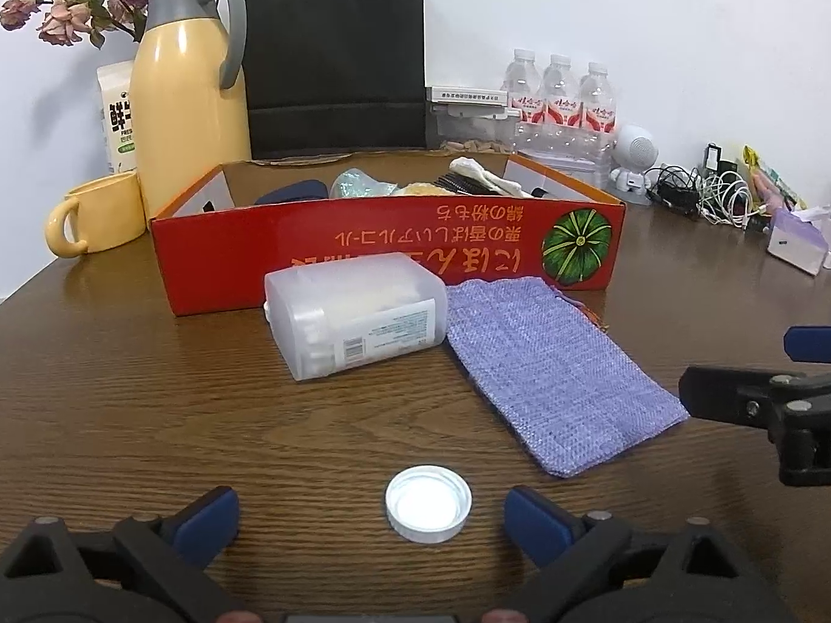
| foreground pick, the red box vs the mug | The red box |
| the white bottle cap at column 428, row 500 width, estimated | 3 cm |
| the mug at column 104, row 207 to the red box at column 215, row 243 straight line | 28 cm |
